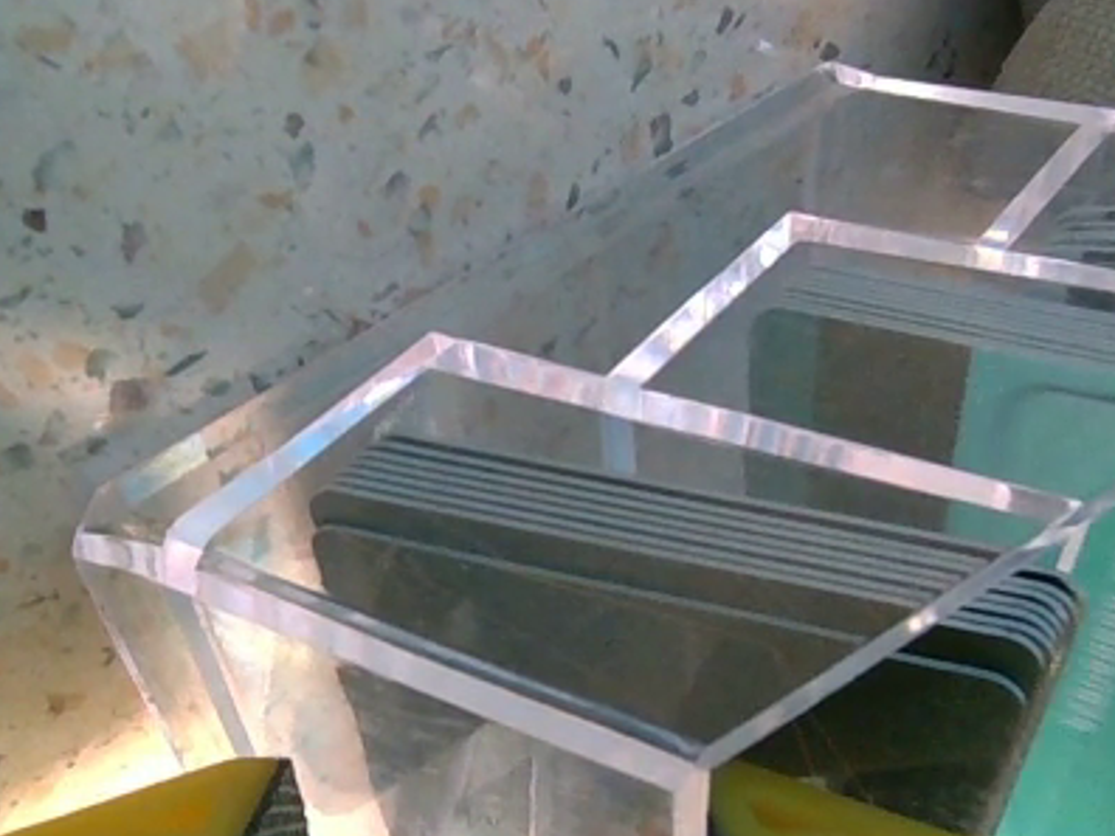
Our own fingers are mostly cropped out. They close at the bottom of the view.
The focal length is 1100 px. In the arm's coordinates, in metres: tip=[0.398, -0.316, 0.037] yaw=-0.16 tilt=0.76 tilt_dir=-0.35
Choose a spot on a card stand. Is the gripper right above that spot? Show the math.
Card stand: at (488, 584)
Going straight down, the gripper lands at: (473, 812)
Offset right in the picture ≈ 0.002 m
Offset up in the picture ≈ 0.025 m
Picture right, in the arm's axes = (cos(yaw), sin(yaw)) = (cos(-0.16), sin(-0.16)) = (0.987, -0.159)
Picture up, in the arm's axes = (-sin(yaw), cos(yaw)) = (0.159, 0.987)
Move = offset right × picture right + offset up × picture up = 0.002 × (0.987, -0.159) + 0.025 × (0.159, 0.987) = (0.006, 0.024) m
Goal = tip + move = (0.398, -0.316) + (0.006, 0.024) = (0.404, -0.292) m
Length of the move = √(0.006² + 0.024²) = 0.025 m
Lined up (within 0.02 m)? 0.025 ≥ 0.02, so no
